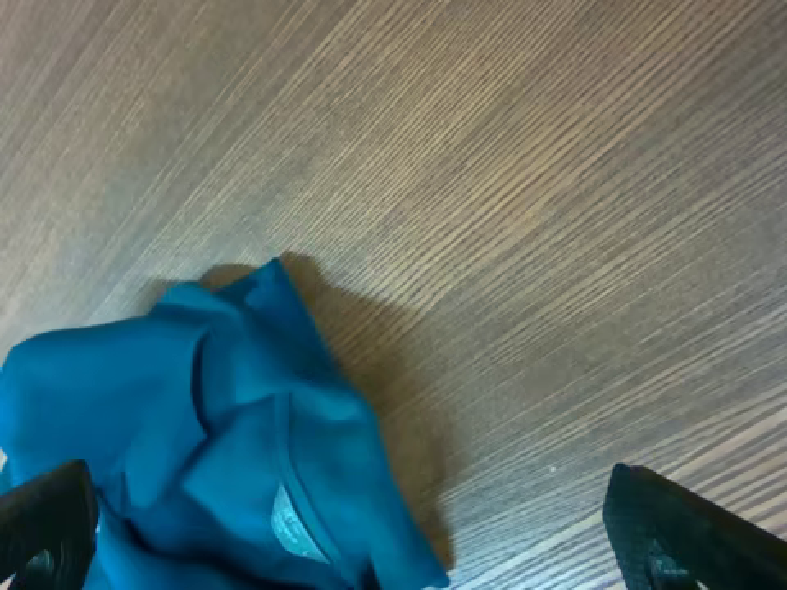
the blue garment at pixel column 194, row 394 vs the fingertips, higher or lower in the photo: higher
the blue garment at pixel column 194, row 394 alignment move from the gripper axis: 84 millimetres to the left, 83 millimetres down
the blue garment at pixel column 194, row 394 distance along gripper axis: 146 millimetres
